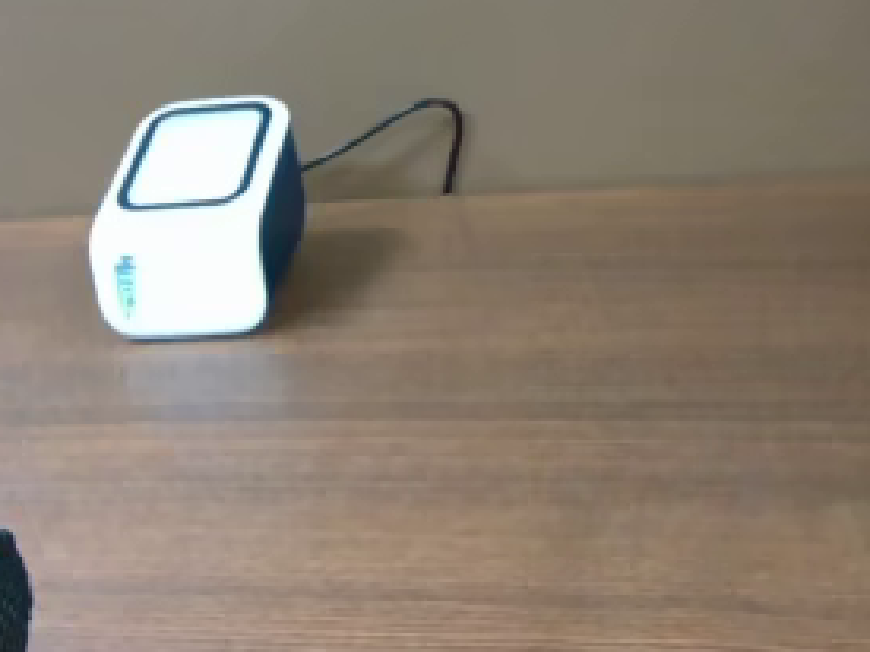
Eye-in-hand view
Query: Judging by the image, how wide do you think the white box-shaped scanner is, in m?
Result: 0.104
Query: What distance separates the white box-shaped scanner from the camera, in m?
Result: 0.503
